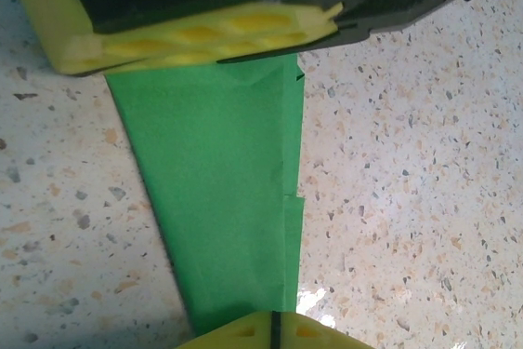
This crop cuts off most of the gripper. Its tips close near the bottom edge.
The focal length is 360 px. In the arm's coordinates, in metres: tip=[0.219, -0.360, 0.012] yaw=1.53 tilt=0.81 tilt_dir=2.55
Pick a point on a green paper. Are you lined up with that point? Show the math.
Green paper: pixel (213, 129)
Where the gripper would land, going straight down: (268, 332)
Gap right in the picture ≈ -0.018 m
Gap up in the picture ≈ 0.052 m
Picture right, in the arm's axes = (cos(yaw), sin(yaw)) = (cos(1.53), sin(1.53)) = (0.041, 0.999)
Picture up, in the arm's axes = (-sin(yaw), cos(yaw)) = (-0.999, 0.041)
Move = gap right * picture right + gap up * picture up = -0.018 * (0.041, 0.999) + 0.052 * (-0.999, 0.041) = (-0.053, -0.016) m
New position = tip + move = (0.219, -0.360) + (-0.053, -0.016) = (0.166, -0.376) m
Distance to move = sqrt((-0.053)^2 + (-0.016)^2) = 0.055 m
Lined up (within 0.02 m)? 0.055 >= 0.02, so no
